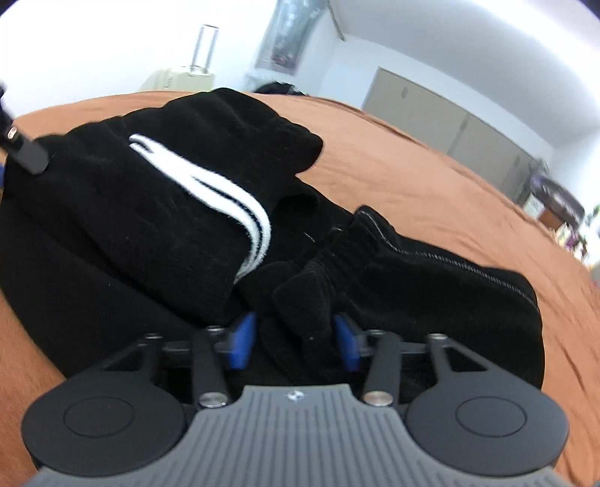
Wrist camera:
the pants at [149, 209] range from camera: 0.13 meters.
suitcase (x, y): [180, 78]
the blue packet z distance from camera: No blue packet visible.
